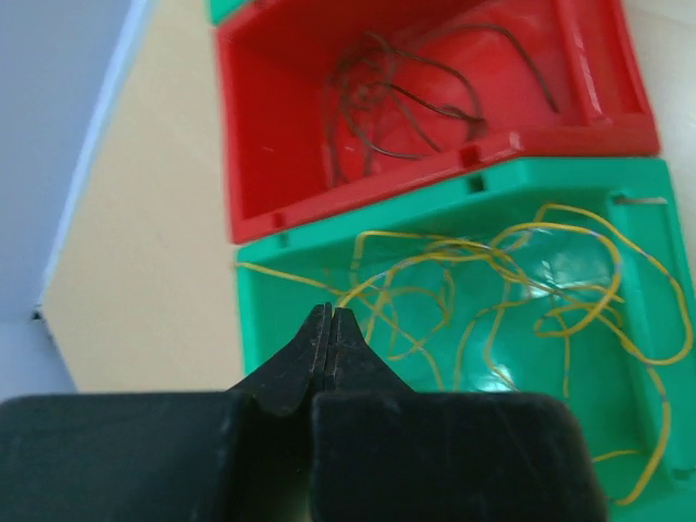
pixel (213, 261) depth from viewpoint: 0.337 m
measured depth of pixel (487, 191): 0.141 m
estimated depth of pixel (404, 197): 0.160 m
